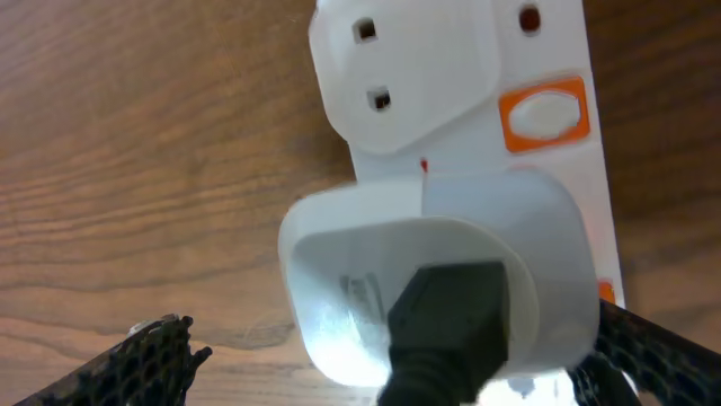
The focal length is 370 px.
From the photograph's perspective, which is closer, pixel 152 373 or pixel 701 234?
pixel 152 373

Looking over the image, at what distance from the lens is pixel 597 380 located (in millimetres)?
81

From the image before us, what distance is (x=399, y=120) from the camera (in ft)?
0.323

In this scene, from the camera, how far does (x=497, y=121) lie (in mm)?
92

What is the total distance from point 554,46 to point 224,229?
0.459 ft

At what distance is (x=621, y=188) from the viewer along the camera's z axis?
0.109 metres

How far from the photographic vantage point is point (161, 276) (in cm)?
18.2

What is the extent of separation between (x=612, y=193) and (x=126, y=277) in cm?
21.8

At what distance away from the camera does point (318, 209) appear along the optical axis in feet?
0.274

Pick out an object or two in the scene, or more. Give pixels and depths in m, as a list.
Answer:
- white plug (338, 259): 0.079 m
- orange switch (543, 116): 0.090 m

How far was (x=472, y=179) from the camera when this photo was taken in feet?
0.244

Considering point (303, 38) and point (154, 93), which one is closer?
point (303, 38)

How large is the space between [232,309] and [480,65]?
0.146m

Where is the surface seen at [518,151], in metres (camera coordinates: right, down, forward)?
(0.041, -0.013, 0.092)

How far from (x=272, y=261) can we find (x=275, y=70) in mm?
78

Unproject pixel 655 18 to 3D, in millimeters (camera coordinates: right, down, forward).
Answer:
(82, -50, 100)

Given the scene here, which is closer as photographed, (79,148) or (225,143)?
(225,143)

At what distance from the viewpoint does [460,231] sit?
6.8 cm
